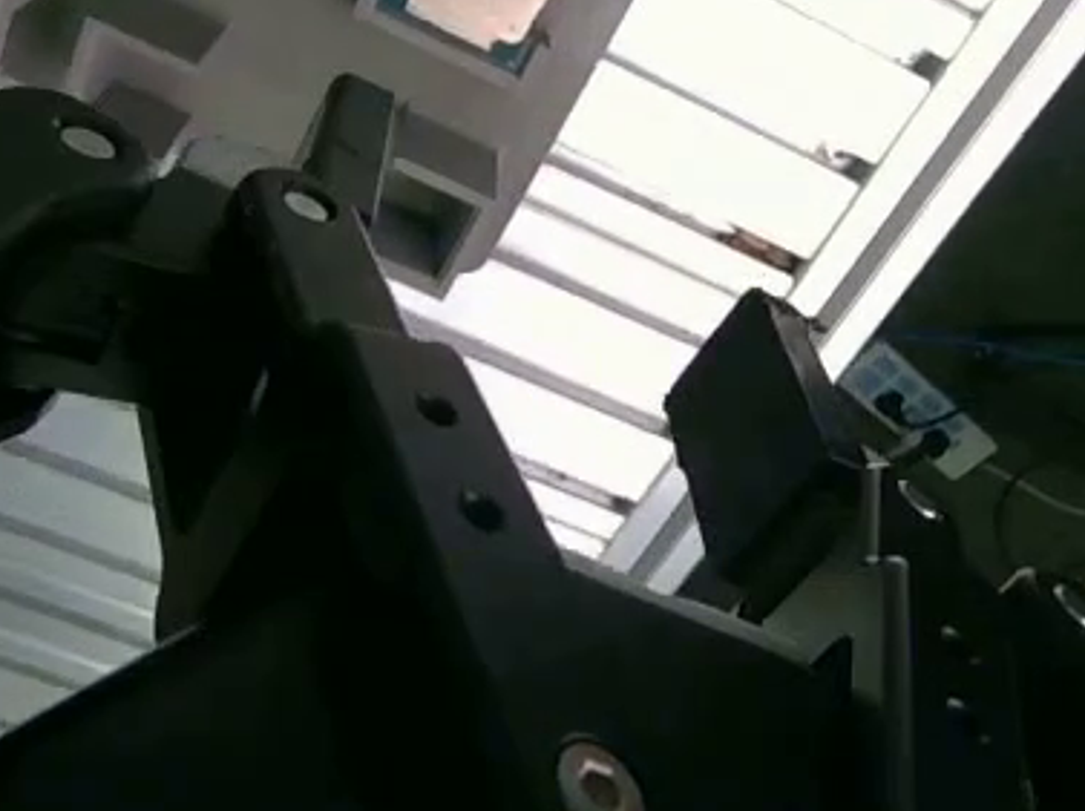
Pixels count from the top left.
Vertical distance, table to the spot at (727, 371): 225mm.
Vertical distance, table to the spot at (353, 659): 293mm.
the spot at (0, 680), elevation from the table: 0mm.
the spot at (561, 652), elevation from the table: 296mm.
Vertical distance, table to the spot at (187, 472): 264mm.
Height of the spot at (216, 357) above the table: 257mm.
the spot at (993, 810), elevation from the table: 297mm.
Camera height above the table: 345mm.
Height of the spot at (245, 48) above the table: 0mm.
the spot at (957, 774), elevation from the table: 295mm.
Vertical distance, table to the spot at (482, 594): 294mm.
